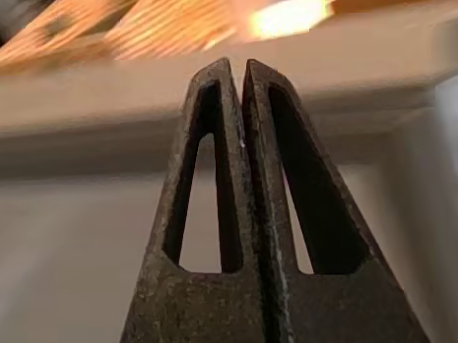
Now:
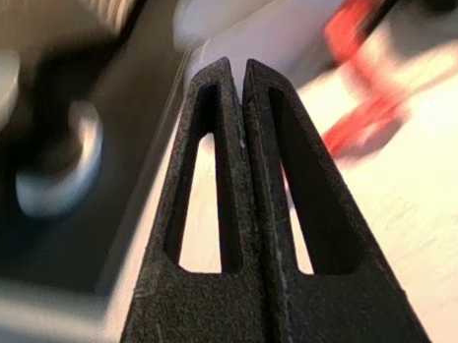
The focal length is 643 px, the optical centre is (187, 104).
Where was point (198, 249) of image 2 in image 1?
hidden
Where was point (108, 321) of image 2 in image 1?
hidden
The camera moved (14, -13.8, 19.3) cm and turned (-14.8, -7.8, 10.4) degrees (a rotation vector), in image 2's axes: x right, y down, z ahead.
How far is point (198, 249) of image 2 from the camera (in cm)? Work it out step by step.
Same point in image 1: hidden, so can't triangulate
Estimated depth ~ 48.5 cm
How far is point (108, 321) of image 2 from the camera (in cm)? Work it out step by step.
Same point in image 1: hidden, so can't triangulate
Estimated depth ~ 50.9 cm
